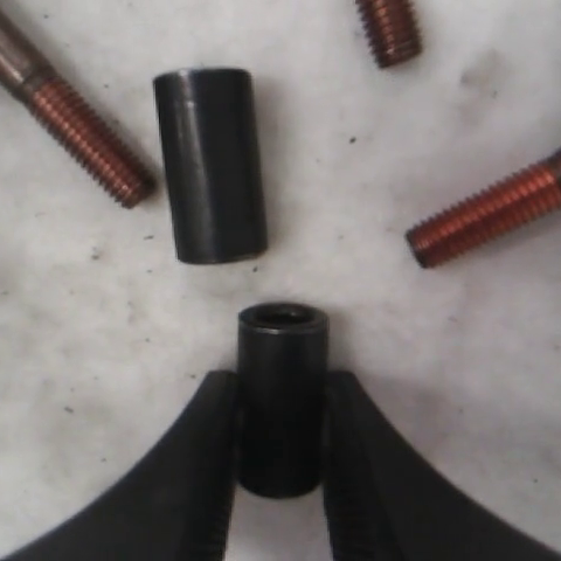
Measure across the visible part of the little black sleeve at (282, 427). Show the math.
Actual span: about 3.7 cm
Edge pixels: (282, 302), (282, 497)
Span in pixels = 497 - 302 = 195 px
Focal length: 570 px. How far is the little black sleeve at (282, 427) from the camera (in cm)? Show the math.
Distance = focal length * actual span / span in pixels = 570 * 3.7 / 195 = 10.8 cm
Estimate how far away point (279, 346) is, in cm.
10.4
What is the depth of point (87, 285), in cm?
12.4
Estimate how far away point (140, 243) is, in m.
0.121
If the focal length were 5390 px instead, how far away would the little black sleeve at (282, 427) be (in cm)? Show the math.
Distance = focal length * actual span / span in pixels = 5390 * 3.7 / 195 = 102.3 cm
